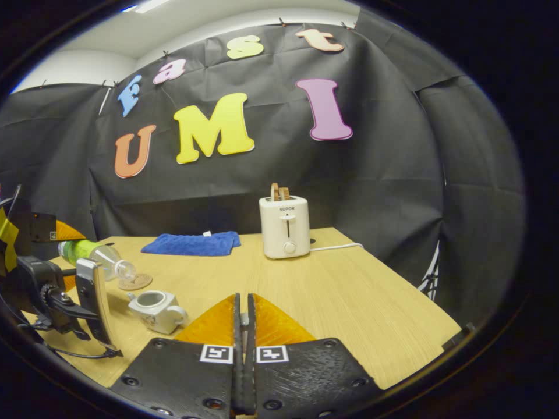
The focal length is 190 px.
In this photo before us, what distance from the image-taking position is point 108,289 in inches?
10.75

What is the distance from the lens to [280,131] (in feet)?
2.246

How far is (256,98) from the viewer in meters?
0.685

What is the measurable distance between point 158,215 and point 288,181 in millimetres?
651

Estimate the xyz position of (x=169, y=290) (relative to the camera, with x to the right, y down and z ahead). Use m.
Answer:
(-0.225, 0.192, 0.319)

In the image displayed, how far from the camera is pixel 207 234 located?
30.30 inches

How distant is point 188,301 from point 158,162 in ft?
2.668

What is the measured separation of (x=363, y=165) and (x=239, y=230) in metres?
0.586

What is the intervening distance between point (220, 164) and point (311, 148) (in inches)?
14.63

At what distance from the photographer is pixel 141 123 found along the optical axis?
79.9cm

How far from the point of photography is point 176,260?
50.0 centimetres

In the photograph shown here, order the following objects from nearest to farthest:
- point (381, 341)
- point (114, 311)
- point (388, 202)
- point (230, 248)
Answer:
point (381, 341), point (114, 311), point (230, 248), point (388, 202)

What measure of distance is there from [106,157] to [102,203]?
0.372 meters

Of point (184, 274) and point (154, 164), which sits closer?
point (184, 274)

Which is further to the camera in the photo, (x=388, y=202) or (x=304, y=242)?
(x=388, y=202)

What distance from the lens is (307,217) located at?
498 millimetres

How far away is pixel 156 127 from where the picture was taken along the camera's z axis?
78.2 cm

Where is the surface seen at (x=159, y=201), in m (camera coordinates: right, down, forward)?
(-0.569, -0.058, 0.796)

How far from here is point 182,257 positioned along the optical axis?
1.734ft

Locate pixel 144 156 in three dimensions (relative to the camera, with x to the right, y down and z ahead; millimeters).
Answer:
(-690, -346, 800)

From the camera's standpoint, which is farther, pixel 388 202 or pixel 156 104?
pixel 156 104

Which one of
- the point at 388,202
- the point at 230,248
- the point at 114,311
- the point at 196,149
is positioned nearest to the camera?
the point at 114,311

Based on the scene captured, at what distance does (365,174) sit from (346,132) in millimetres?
192
